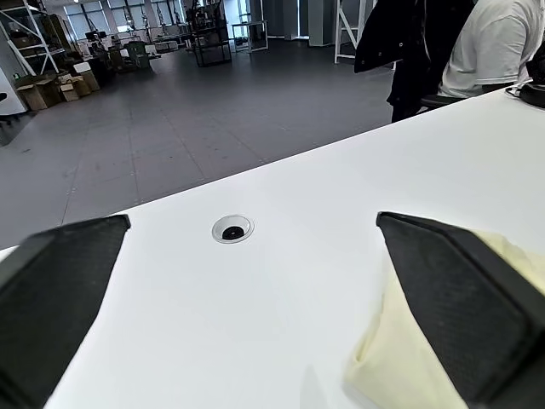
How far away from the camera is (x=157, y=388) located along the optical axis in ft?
0.742

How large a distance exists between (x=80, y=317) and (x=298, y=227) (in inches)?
13.02

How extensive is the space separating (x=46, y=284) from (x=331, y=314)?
248 millimetres

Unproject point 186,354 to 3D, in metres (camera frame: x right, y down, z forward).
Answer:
(-0.084, 0.132, 0.248)

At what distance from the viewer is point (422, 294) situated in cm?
7.3

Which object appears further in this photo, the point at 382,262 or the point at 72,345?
the point at 382,262

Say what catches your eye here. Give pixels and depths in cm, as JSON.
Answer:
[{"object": "T-shirt", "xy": [375, 375], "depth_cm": 21.4}]

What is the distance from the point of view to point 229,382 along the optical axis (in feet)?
0.736

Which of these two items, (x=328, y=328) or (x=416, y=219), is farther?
(x=328, y=328)

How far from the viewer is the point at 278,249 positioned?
35.4cm

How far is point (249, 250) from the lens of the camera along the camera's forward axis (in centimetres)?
36.0

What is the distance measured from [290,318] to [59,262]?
23.4 cm

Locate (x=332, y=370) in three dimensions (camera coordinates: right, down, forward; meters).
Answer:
(0.051, 0.131, 0.221)

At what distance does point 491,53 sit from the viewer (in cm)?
102.0

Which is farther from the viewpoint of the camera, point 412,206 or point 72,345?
point 412,206

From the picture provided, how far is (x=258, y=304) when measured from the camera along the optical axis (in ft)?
0.935

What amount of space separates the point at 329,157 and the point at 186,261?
1.225 ft

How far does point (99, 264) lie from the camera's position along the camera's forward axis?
8.1 cm
